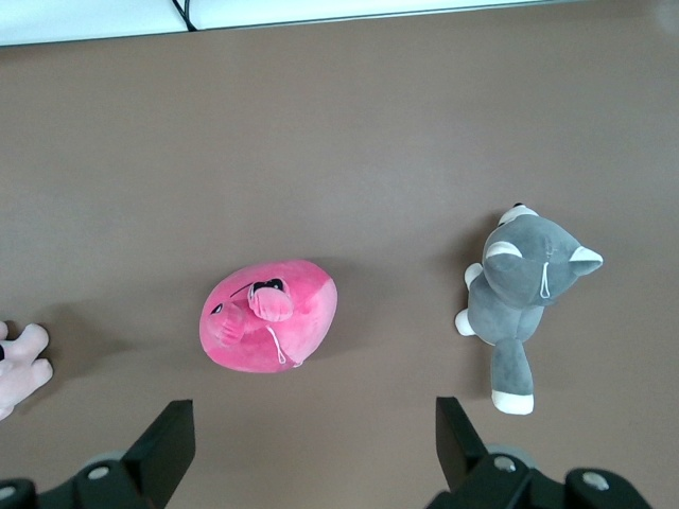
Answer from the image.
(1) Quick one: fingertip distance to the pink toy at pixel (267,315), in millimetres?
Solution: approx. 294 millimetres
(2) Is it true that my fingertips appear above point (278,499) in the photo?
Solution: yes
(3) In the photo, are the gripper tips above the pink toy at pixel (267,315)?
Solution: no
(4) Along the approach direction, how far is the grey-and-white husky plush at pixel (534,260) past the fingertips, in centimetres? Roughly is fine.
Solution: approx. 32 centimetres
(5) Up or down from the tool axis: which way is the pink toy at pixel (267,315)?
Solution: down
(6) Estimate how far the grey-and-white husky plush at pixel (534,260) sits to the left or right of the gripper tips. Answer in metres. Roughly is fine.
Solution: right: 0.24 metres
